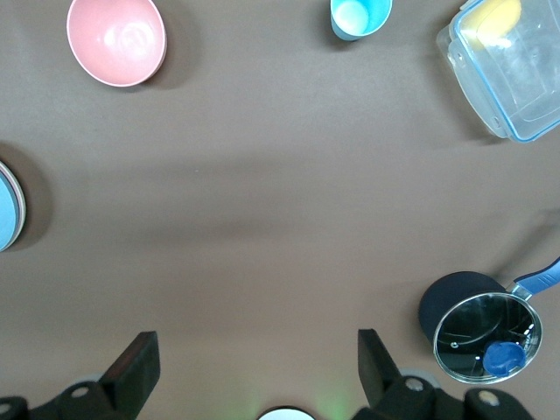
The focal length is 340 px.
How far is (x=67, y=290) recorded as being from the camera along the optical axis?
0.637 metres

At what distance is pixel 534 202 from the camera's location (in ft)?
1.861

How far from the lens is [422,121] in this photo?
0.539 metres

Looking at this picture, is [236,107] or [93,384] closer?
[93,384]

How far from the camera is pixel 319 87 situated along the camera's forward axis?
53.0 cm

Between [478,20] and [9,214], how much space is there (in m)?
0.769

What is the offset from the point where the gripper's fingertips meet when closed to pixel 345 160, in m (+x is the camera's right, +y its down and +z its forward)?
(0.115, -0.144, 0.395)

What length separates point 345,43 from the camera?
51.2cm

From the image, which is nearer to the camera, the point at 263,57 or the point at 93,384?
the point at 93,384

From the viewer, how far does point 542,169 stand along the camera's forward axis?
55.2 centimetres

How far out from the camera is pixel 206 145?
1.833ft

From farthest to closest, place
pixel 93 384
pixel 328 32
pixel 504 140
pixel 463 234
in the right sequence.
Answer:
pixel 463 234
pixel 504 140
pixel 328 32
pixel 93 384

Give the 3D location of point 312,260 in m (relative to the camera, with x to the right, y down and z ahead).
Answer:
(0.055, 0.087, 0.606)

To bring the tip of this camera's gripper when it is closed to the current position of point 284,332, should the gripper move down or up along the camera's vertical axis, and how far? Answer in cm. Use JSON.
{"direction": "down", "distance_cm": 17.1}

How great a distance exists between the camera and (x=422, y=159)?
0.555 m

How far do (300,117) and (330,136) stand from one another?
0.188 feet

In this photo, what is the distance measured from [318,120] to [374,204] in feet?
0.555

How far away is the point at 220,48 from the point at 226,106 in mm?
86

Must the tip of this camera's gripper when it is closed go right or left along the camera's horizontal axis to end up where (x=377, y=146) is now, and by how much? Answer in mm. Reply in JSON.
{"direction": "right", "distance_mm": 166}

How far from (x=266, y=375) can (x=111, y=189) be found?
0.461 m

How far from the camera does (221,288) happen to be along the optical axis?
0.625 metres

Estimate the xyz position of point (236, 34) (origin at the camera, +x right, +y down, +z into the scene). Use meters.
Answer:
(-0.069, -0.269, 0.513)

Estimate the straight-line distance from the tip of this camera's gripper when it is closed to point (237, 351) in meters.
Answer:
0.547

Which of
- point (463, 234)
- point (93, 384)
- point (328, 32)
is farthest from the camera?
point (463, 234)

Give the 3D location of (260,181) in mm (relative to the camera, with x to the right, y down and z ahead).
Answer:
(-37, -50, 571)

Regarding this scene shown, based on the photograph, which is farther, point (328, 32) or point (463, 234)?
point (463, 234)

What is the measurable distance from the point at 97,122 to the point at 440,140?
562 mm
